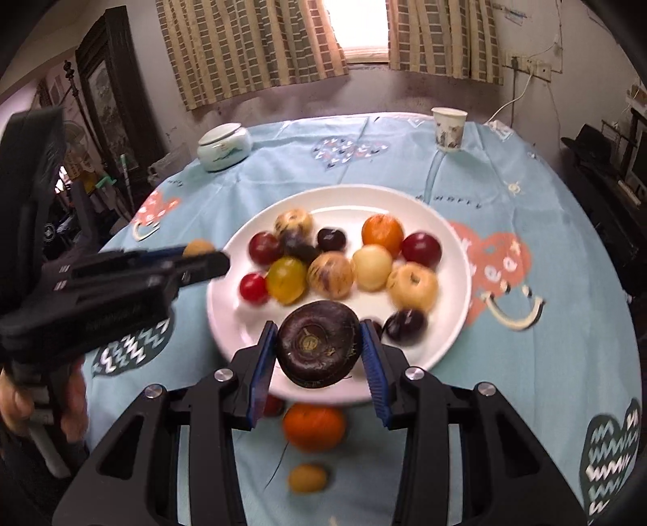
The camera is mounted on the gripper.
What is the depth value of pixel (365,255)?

0.219 m

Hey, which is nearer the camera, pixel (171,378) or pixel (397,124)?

pixel (171,378)

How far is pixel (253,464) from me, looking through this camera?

0.145 m

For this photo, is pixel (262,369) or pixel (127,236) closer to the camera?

pixel (262,369)

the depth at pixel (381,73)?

0.812 m

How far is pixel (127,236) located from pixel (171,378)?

0.343 m

